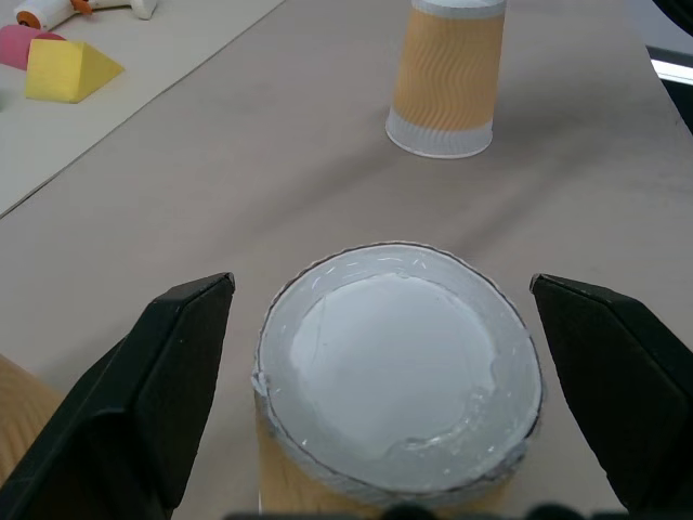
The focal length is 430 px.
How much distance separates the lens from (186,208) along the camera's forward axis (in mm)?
229

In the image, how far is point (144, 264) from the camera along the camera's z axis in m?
0.20

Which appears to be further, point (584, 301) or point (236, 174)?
point (236, 174)

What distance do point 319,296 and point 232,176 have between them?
186 millimetres

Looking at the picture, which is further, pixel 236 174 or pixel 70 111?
pixel 70 111

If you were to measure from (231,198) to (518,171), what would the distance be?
0.17m

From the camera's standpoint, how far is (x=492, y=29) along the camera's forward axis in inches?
8.97

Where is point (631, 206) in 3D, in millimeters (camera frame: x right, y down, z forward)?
(154, -31, 232)

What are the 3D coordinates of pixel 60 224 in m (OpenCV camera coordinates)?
(-0.150, -0.020, 0.220)

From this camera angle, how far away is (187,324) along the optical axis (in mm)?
74

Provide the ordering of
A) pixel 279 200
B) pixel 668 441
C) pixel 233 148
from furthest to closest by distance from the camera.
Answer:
pixel 233 148, pixel 279 200, pixel 668 441

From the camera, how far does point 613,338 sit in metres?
0.07

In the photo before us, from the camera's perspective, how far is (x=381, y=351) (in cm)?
7.6

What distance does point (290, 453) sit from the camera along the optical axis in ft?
0.21

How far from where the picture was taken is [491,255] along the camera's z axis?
0.20 m

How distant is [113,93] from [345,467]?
36.4 cm

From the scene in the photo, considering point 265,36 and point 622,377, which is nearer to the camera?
point 622,377

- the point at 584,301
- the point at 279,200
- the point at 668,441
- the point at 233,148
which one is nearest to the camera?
the point at 668,441

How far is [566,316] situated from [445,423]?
0.04 metres

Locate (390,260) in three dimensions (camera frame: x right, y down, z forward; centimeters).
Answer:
(0.9, 0.0, 8.8)

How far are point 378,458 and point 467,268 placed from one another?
4.1 cm

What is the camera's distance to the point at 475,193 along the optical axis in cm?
23.9

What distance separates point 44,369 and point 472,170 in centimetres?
23.2
